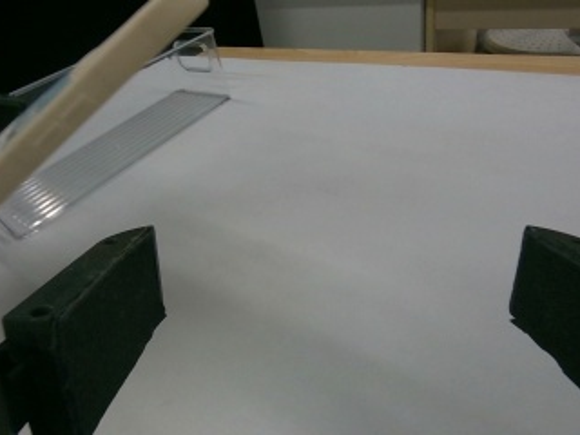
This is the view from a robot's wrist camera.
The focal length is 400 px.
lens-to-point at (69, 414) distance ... 6.2 cm
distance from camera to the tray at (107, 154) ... 38.3 cm
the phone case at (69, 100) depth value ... 13.6 cm
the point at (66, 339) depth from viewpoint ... 6.1 cm
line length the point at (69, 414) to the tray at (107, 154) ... 36.1 cm
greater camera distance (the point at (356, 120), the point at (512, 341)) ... the point at (356, 120)
